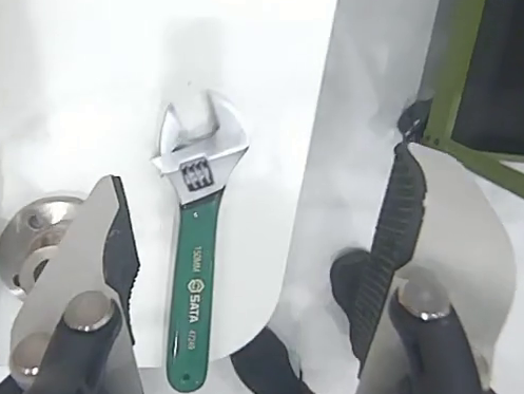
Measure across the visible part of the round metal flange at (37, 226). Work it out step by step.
Physical size ≈ 4.7 cm
Endpoints: (3, 282), (57, 195)
Size in the image = √((57 − 3)² + (282 − 195)²) = 102 px
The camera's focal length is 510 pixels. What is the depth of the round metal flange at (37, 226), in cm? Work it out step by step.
Distance = focal length × physical size / size in the image = 510 × 4.7 / 102 = 23.5 cm
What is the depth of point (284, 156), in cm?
23.8
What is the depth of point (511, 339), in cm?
114.2
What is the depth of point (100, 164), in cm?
22.4
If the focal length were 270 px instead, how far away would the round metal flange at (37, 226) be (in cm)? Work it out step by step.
Distance = focal length × physical size / size in the image = 270 × 4.7 / 102 = 12.4 cm
